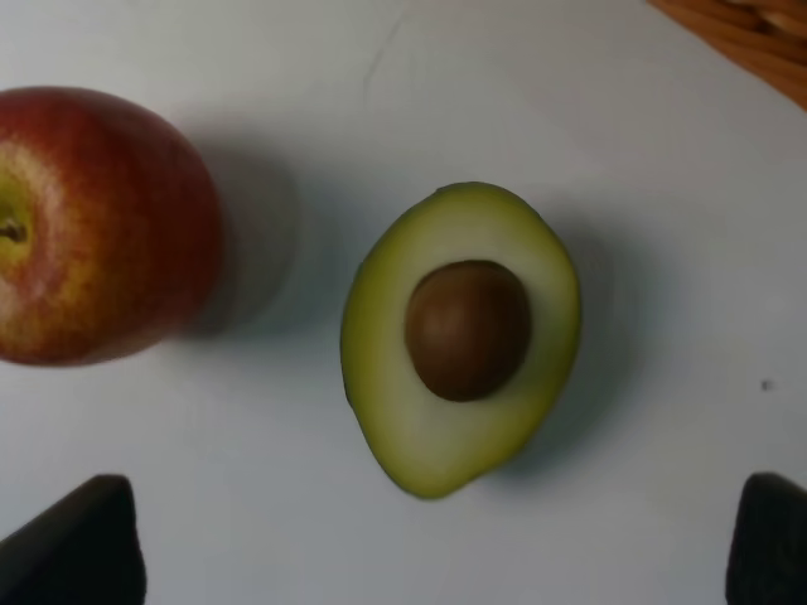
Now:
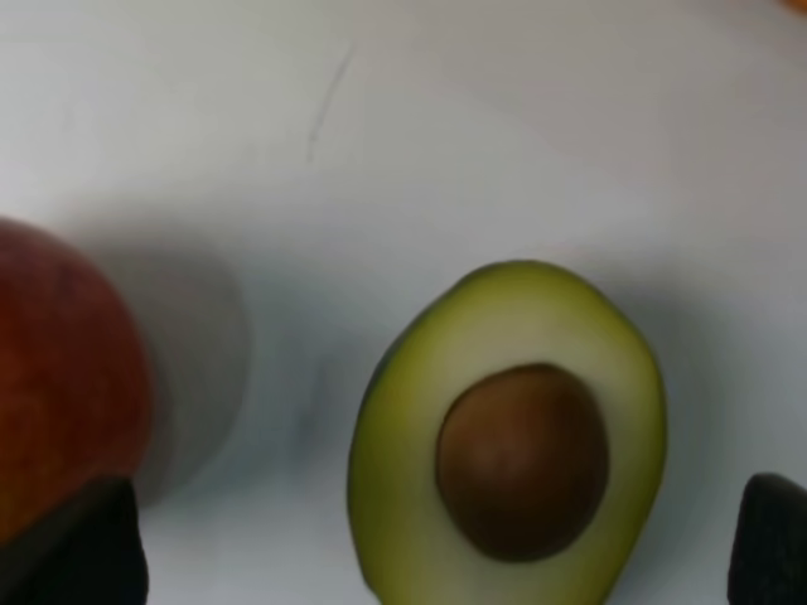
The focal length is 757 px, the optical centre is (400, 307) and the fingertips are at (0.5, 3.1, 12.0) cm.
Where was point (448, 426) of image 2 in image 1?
[415, 297]
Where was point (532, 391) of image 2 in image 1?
[475, 278]
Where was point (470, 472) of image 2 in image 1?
[424, 330]
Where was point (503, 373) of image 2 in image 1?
[458, 264]
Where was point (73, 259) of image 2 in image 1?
[181, 140]
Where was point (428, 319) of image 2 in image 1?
[409, 217]
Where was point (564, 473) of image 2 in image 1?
[488, 338]
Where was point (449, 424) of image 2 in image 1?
[416, 295]
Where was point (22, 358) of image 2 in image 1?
[136, 193]
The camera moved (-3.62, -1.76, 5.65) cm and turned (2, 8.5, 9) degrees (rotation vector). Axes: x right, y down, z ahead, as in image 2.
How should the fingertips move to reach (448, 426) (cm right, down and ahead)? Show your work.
In image 1: (415, 297)
Lens distortion: small
With the camera's turn undone = (415, 297) rotated by (-2, -8.5, -9) degrees = (303, 330)
Shift in x = 303 - 448 = -145 px
Pixels from centre = 303 - 400 = -97 px
Depth = (focal length * move right - pixels from centre * move ahead) / shift = (757 * (-3.62) - (-97) * 5.65) / (-145) = (-2740.34 - (-548.05)) / (-145) = -2192.29 / (-145) = 15.1 cm
Right of the camera = (x - centre x) * depth / focal length = (448 - 400) * 15.1 / 757 = 1.0 cm
Down from the camera = (y - centre y) * depth / focal length = (426 - 307) * 15.1 / 757 = 2.4 cm
From the fingertips = (right, down, depth) - fingertips = (1.0, 2.4, 15.1) - (0.5, 3.1, 12.0) = (0.5, -0.7, 3.1) cm
Between the fingers? no
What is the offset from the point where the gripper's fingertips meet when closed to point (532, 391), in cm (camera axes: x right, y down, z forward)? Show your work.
In image 1: (475, 278)
Lens distortion: small
With the camera's turn undone = (475, 278) rotated by (-2, -8.5, -9) degrees = (359, 302)
Shift in x = 359 - 532 = -173 px
Pixels from centre = 359 - 400 = -41 px
Depth = (focal length * move right - pixels from centre * move ahead) / shift = (757 * (-3.62) - (-41) * 5.65) / (-173) = (-2740.34 - (-231.65)) / (-173) = -2508.69 / (-173) = 14.5 cm
Right of the camera = (x - centre x) * depth / focal length = (532 - 400) * 14.5 / 757 = 2.5 cm
Down from the camera = (y - centre y) * depth / focal length = (391 - 307) * 14.5 / 757 = 1.6 cm
From the fingertips = (right, down, depth) - fingertips = (2.5, 1.6, 14.5) - (0.5, 3.1, 12.0) = (2.0, -1.5, 2.5) cm
Between the fingers? no
